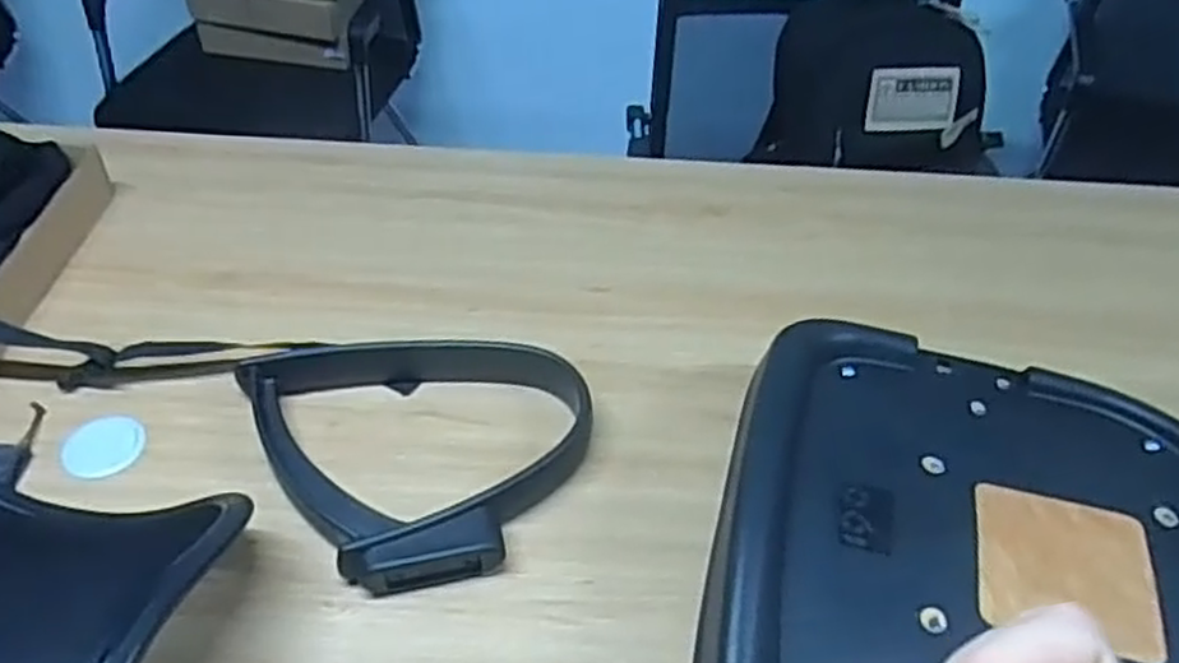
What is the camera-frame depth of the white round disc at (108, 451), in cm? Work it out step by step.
Opposite edges: (60, 460), (146, 435)
Actual size parallel to the image plane ≈ 8.0 cm
Size in the image = √((146 − 60)² + (460 − 435)²) = 90 px
Focal length ≈ 950 px
Distance from the camera = focal length × actual size / size in the image = 950 × 8.0 / 90 = 84.4 cm
